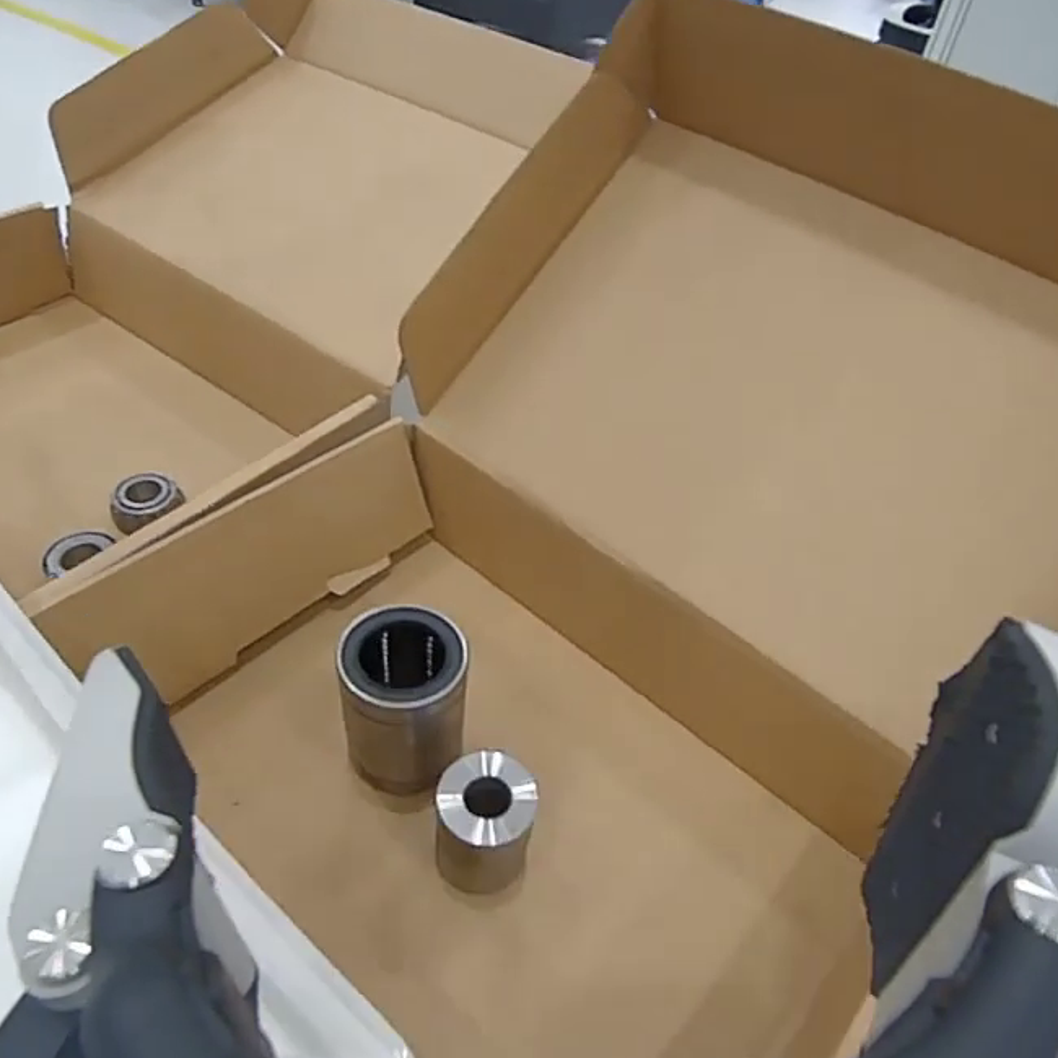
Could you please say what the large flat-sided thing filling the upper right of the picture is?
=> An open cardboard box lid
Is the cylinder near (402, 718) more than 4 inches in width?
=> Nope
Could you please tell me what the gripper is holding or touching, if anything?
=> The gripper isn't holding anything; its fingers are open.
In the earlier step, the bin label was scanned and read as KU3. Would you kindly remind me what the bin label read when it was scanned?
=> The bin label read KU3.
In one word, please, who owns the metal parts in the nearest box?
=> Unknown
